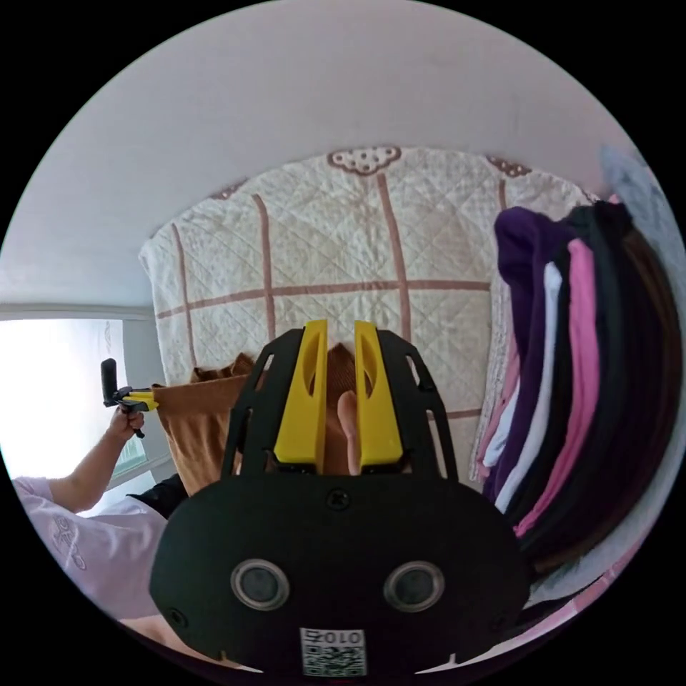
1. If I drew a straight line from the surface at (175, 356) to the surface at (168, 271), how long would it be? Report lengths in inches.
That's roughly 7.8 inches.
2. What's the camera's distance to the surface at (420, 345)? Report lengths in inches.
The depth is 11.0 inches.
3. The surface at (476, 311) and the surface at (175, 356): which of them is farther from the lens?
It would be the surface at (175, 356).
